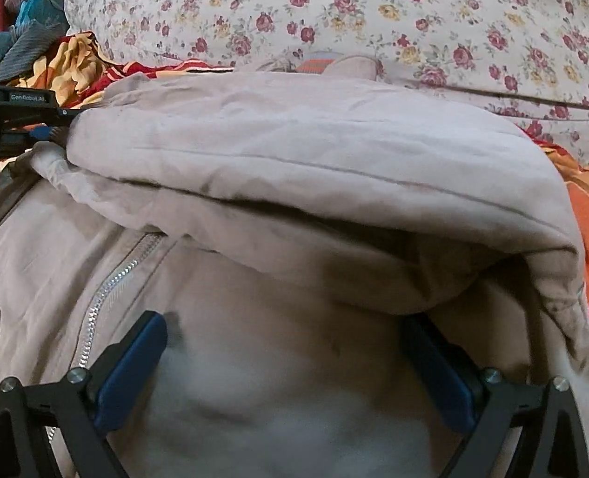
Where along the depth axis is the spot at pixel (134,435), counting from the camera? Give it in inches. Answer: 2.9
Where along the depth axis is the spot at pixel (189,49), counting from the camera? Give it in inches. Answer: 14.0
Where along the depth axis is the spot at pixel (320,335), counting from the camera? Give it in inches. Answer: 4.0
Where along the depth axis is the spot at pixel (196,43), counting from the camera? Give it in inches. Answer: 13.6
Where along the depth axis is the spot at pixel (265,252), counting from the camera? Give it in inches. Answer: 4.3
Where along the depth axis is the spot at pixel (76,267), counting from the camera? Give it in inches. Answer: 4.7
